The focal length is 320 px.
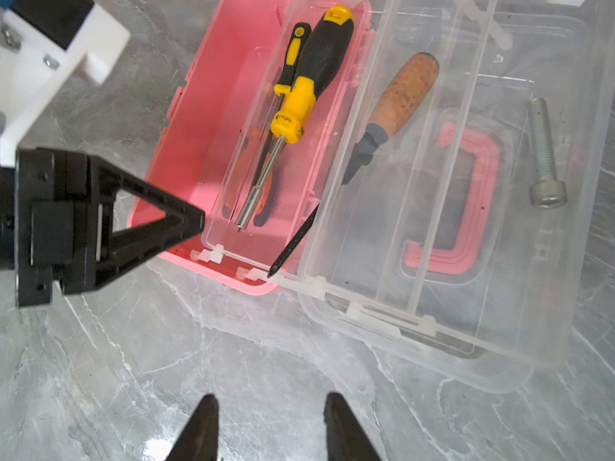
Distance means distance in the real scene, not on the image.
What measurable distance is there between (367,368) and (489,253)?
0.454ft

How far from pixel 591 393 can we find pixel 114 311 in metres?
0.424

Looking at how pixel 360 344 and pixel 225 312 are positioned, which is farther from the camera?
pixel 225 312

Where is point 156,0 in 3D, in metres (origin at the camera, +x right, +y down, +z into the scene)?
(-0.220, -0.313, 0.446)

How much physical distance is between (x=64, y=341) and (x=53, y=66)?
0.310m

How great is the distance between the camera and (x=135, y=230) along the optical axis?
0.191 metres

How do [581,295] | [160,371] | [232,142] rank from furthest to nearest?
[232,142] → [160,371] → [581,295]

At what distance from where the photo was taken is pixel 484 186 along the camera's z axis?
1.017 feet

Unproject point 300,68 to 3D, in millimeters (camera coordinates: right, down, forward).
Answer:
(-7, -118, 254)

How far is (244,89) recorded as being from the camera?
0.374 metres

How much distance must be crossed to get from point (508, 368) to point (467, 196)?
5.30 inches

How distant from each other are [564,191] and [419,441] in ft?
0.654

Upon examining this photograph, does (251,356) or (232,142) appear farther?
(232,142)

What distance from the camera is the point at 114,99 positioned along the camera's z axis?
1.356ft

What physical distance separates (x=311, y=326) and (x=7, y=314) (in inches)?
14.77

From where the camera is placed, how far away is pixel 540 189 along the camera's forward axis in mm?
193

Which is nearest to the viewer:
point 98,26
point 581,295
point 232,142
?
point 98,26

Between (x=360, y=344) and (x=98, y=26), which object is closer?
(x=98, y=26)

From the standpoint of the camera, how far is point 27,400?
0.326 metres

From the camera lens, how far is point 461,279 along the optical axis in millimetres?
294

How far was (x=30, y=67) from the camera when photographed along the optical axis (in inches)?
5.64

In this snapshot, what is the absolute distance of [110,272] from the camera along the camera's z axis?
0.545 feet

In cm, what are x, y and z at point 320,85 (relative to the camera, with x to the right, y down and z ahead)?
(0.8, -10.4, 25.1)
